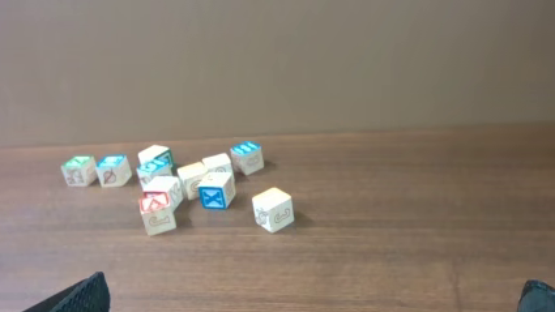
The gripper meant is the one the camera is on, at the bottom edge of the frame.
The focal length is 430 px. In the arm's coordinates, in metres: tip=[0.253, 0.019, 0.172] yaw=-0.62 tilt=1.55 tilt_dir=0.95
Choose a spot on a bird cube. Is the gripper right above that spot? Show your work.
Bird cube: at (217, 189)
Where the gripper would land: below the picture
Gap right in the picture ≈ -0.118 m
Gap up in the picture ≈ 0.322 m
Picture right, in the arm's axes = (cos(yaw), sin(yaw)) = (cos(-0.62), sin(-0.62)) = (0.814, -0.581)
Picture up, in the arm's axes = (-sin(yaw), cos(yaw)) = (0.581, 0.814)
Move = gap right · picture right + gap up · picture up = -0.118 · (0.814, -0.581) + 0.322 · (0.581, 0.814) = (0.091, 0.331) m
New position = tip + move = (0.253, 0.019) + (0.091, 0.331) = (0.344, 0.350) m
Length of the move = √(0.091² + 0.331²) = 0.343 m
Lined up (within 0.02 m)? 0.343 ≥ 0.02, so no
